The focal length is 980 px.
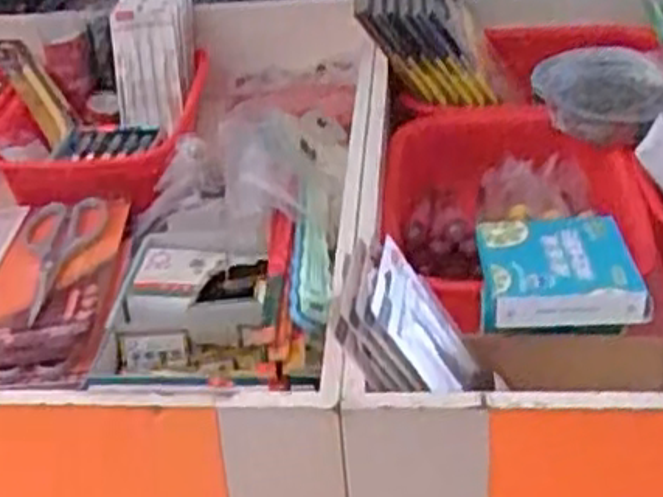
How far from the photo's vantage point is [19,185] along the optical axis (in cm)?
116.5

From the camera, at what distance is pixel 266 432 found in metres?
0.70

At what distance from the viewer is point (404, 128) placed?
45.06 inches

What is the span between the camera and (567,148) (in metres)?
1.07

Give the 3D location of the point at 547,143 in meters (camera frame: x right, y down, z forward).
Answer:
(0.238, -0.116, 1.083)

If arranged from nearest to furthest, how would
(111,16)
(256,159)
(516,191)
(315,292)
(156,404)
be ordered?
(156,404)
(315,292)
(256,159)
(516,191)
(111,16)

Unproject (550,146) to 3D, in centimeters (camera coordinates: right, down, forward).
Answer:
(24.1, -11.2, 108.4)

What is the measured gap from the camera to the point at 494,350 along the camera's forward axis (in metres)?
0.79

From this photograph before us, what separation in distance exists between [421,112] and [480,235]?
15.23 inches

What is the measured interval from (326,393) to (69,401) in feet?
0.61

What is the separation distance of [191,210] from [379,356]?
47.5cm

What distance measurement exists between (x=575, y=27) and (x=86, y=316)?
74.4 centimetres

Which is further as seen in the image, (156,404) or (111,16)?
(111,16)

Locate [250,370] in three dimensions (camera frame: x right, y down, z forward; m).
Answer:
(-0.068, 0.102, 0.815)

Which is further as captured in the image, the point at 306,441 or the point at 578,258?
the point at 578,258

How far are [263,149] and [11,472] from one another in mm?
399

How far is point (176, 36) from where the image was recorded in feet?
4.43

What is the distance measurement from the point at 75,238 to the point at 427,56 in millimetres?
449

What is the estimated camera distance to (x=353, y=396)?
0.69m

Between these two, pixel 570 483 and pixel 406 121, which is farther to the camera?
pixel 406 121

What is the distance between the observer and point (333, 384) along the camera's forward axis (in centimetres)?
69.2

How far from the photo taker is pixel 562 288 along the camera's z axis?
74.0 centimetres

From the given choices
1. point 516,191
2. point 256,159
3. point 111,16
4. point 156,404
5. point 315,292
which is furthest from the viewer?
point 111,16
